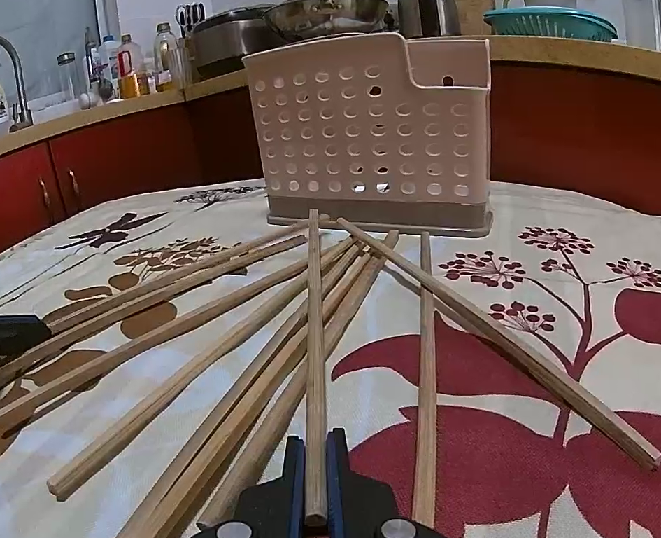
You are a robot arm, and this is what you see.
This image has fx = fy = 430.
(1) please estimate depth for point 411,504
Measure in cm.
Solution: 10 cm
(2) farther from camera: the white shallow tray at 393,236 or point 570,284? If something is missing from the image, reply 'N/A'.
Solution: N/A
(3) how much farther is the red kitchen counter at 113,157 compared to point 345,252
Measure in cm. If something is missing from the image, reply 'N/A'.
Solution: 62 cm
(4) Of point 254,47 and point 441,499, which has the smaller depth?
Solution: point 441,499
